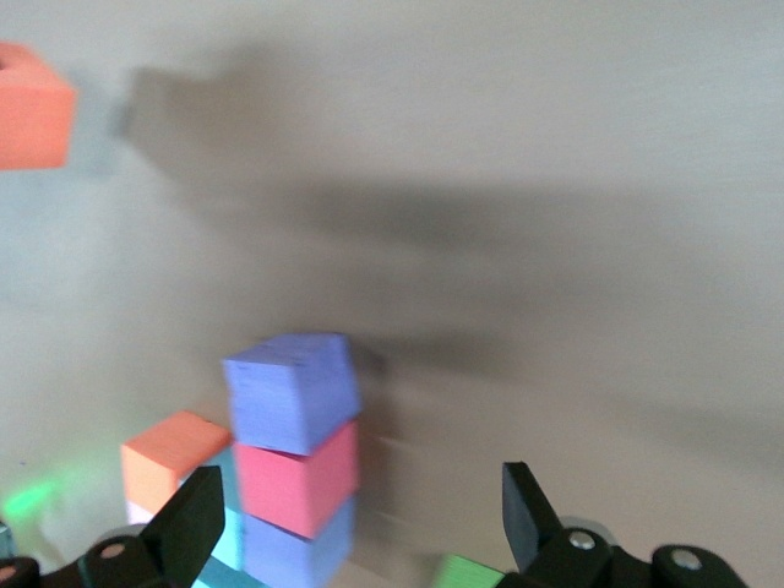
| lateral move to align with the orange block at x=37, y=98 | 219 millimetres to the left |
| the orange block at x=37, y=98 vertical offset from gripper line, gripper frame | 170 millimetres up |
| sensor-to-purple block at x=292, y=385 distance | 271 millimetres |
| lens-to-orange block at x=37, y=98 distance | 304 millimetres |
